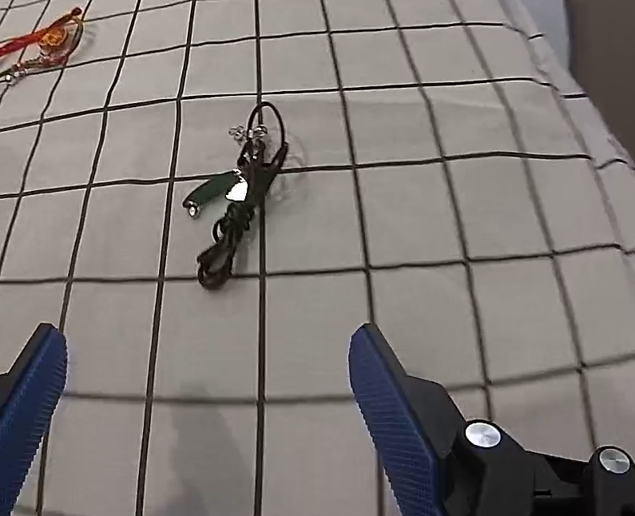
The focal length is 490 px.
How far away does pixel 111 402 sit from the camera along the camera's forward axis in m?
0.158

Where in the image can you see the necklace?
(242, 194)

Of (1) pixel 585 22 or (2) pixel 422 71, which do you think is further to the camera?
(1) pixel 585 22

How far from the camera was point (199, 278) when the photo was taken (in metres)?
0.179

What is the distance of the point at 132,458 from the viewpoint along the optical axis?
0.149m

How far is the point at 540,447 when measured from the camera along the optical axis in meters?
0.148

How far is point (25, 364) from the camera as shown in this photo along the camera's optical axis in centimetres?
8.5

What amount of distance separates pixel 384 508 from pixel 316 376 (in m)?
0.051

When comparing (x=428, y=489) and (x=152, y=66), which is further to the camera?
(x=152, y=66)

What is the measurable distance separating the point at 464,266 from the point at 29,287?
174 millimetres

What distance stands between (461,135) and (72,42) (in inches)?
9.05

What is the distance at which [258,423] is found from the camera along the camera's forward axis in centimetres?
15.6

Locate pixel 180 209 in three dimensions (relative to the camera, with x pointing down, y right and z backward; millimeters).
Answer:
(-20, -56, -195)

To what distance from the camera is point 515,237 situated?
186 millimetres

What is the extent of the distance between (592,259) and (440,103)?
99 millimetres

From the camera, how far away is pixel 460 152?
205 mm

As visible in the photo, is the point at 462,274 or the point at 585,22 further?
the point at 585,22

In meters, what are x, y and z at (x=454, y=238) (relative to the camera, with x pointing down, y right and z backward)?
(-0.007, 0.054, -0.187)
